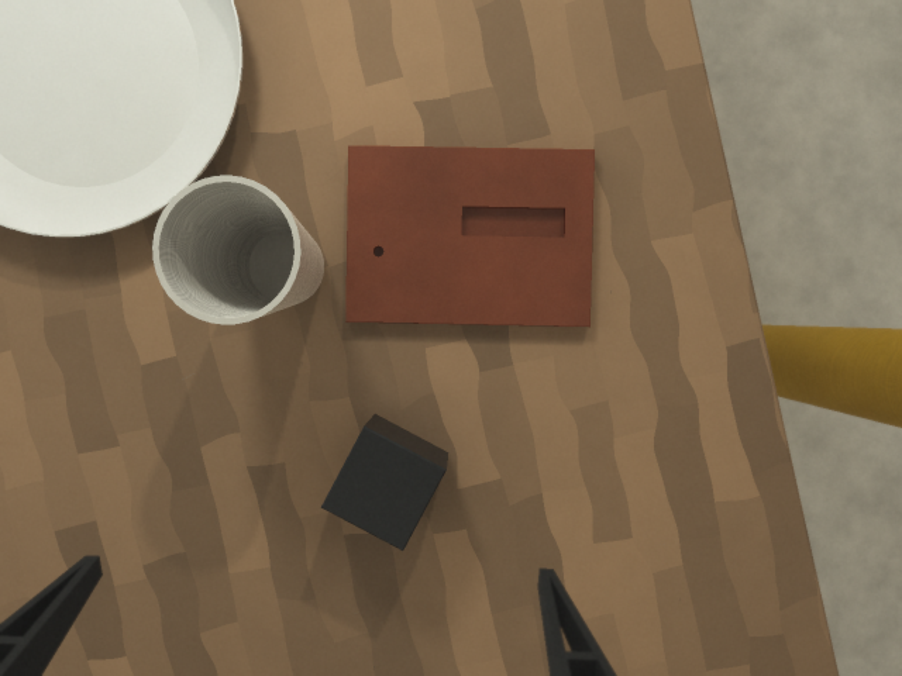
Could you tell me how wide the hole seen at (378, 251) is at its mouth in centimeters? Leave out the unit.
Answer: 0.6
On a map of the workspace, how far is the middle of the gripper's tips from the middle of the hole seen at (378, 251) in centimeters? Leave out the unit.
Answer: 9.6
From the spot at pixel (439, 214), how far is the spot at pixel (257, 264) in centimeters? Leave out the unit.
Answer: 11.7
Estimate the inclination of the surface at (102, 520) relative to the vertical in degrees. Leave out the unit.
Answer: 90
